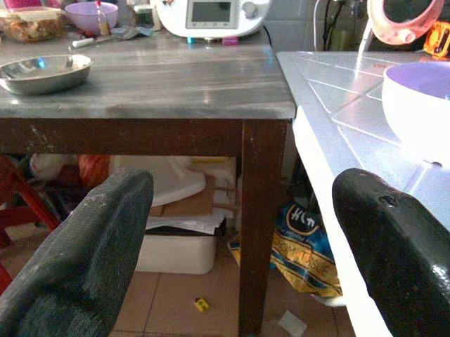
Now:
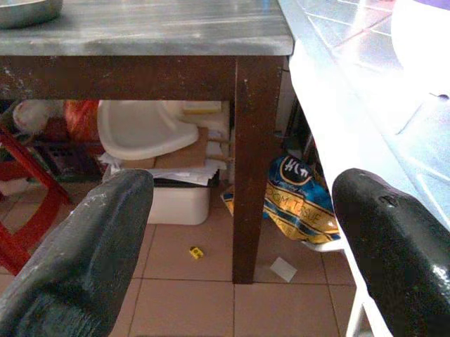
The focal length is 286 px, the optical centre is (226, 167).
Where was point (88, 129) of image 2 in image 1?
[100, 176]
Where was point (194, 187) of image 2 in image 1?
[200, 235]
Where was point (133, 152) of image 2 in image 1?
hidden
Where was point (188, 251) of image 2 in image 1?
[193, 303]
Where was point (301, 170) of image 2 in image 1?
[308, 220]
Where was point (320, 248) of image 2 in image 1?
[331, 303]
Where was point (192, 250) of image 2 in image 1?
[197, 302]
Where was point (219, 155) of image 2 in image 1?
[226, 203]
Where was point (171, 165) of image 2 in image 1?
[179, 213]
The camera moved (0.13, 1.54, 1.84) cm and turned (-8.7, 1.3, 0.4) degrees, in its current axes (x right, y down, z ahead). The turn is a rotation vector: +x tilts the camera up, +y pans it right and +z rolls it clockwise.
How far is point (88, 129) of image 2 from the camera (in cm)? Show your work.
In image 1: (100, 176)
Lens distortion: small
Corrected for the turn = (100, 176) rotated by (8.7, -1.3, -0.4) degrees = (91, 133)
Parallax in y = 133 - 129 = 4 px, too small to triangulate
Depth by eye ~ 102.3 cm
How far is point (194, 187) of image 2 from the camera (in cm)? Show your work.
In image 1: (200, 235)
Lens distortion: small
Corrected for the turn = (200, 235) rotated by (8.7, -1.3, -0.4) degrees = (194, 191)
Parallax in y = 191 - 187 = 4 px, too small to triangulate
Depth by eye ~ 86.1 cm
